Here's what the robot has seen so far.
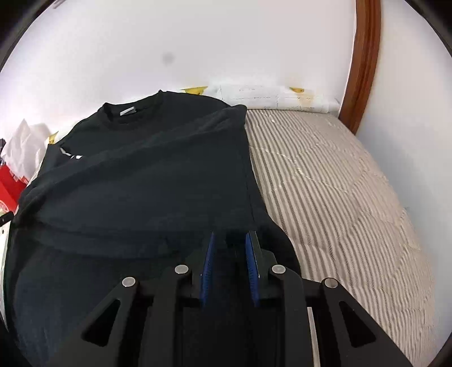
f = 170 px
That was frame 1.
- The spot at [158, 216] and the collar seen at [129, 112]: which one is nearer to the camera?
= spot at [158, 216]
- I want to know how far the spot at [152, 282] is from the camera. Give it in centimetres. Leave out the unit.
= 7.2
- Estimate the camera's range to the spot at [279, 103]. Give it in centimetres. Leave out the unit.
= 34.0
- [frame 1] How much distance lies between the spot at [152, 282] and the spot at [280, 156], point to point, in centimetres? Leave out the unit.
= 23.2
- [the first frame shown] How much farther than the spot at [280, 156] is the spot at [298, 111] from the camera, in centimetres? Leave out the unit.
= 10.3
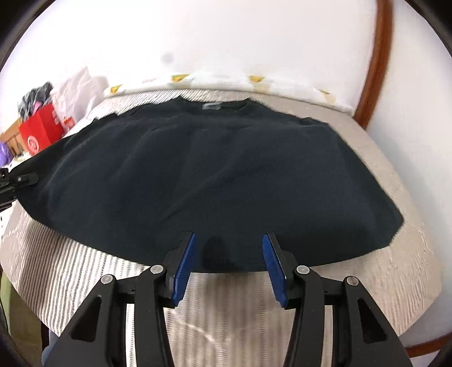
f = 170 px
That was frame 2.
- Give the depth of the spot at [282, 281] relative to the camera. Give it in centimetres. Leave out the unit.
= 7.0
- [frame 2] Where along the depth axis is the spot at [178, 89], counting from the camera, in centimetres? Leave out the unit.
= 46.4
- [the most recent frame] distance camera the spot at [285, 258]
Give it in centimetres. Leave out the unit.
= 8.5
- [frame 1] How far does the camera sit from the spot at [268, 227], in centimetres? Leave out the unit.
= 14.6
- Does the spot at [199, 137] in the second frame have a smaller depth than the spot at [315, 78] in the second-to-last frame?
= Yes
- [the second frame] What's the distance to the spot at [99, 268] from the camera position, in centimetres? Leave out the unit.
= 14.0
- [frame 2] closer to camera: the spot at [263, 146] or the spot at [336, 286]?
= spot at [336, 286]
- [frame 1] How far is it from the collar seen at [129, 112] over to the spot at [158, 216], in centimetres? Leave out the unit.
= 28.5
